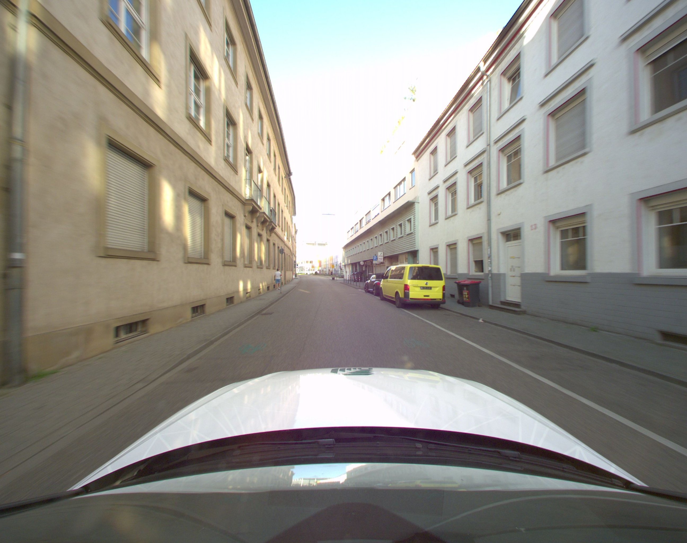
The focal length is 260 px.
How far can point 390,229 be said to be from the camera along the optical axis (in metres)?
23.8

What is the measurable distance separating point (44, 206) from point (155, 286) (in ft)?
9.15

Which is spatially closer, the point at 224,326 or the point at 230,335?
the point at 230,335

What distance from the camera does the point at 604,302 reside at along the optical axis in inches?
238

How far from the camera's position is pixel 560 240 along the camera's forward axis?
7574mm

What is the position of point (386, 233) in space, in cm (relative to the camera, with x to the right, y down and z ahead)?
(375, -354, 2528)

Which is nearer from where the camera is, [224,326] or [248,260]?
[224,326]

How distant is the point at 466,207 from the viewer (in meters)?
12.0

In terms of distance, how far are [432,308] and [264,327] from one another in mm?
7258

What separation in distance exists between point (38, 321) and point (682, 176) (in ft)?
35.5

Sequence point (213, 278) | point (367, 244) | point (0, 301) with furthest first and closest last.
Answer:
point (367, 244), point (213, 278), point (0, 301)

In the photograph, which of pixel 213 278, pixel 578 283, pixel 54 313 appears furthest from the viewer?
pixel 213 278

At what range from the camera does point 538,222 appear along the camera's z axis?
7986 mm

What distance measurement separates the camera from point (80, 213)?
4231 millimetres

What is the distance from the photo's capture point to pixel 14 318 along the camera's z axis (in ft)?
11.3

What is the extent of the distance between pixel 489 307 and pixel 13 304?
11928 millimetres

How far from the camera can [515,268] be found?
30.5ft

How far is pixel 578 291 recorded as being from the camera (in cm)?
669

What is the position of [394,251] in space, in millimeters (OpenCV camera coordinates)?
(4075, -1612, 22713)

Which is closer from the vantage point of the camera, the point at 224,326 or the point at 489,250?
the point at 224,326

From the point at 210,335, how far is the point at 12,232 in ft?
11.6

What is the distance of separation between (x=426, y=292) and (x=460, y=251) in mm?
3682

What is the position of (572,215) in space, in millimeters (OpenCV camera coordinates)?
(6027, -1434, 6917)
